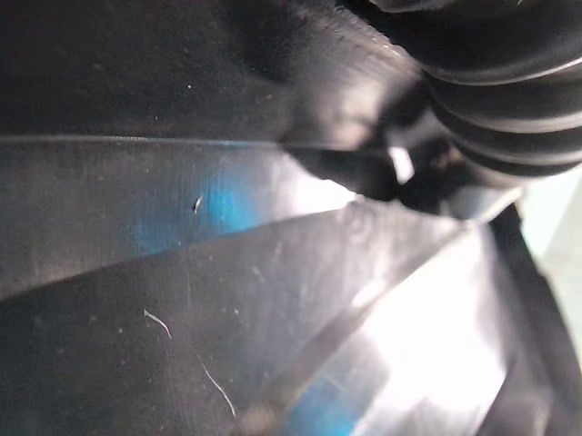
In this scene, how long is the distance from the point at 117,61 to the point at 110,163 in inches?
1.00

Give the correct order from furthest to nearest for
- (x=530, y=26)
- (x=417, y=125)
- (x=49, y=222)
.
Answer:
(x=417, y=125) > (x=49, y=222) > (x=530, y=26)

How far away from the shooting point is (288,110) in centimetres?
7.9

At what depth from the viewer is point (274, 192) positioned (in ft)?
0.317

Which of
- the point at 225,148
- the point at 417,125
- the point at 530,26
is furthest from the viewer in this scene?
the point at 417,125

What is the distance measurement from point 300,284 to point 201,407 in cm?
4.8

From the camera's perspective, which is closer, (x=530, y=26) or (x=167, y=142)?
(x=530, y=26)

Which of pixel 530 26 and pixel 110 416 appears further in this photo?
pixel 110 416

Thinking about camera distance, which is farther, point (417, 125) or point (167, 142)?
point (417, 125)

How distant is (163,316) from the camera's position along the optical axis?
7.3 cm

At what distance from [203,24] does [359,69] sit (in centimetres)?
5.2

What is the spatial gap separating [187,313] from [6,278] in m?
0.038

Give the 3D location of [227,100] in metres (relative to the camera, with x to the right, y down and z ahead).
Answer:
(-0.018, -0.031, 0.067)

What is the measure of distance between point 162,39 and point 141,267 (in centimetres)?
5.1

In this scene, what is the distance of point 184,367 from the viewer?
76mm

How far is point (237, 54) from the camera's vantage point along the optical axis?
0.055 meters

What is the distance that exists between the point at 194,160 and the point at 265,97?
27 millimetres

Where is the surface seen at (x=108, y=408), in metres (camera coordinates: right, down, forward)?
(-0.046, 0.044, 0.066)

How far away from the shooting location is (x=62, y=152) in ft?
0.198

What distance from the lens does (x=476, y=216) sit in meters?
0.106

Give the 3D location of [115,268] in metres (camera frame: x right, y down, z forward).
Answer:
(-0.045, 0.010, 0.067)

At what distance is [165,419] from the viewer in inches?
2.91

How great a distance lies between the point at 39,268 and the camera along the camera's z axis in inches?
2.28
